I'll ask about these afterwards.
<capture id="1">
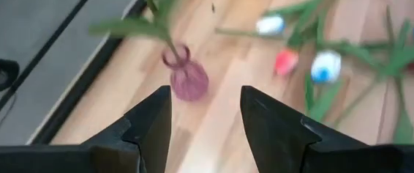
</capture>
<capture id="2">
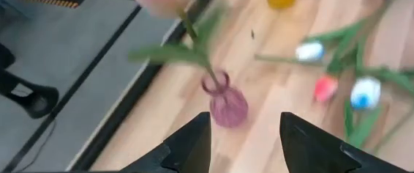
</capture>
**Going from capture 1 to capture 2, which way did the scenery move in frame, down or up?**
down

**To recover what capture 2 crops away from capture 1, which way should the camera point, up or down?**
down

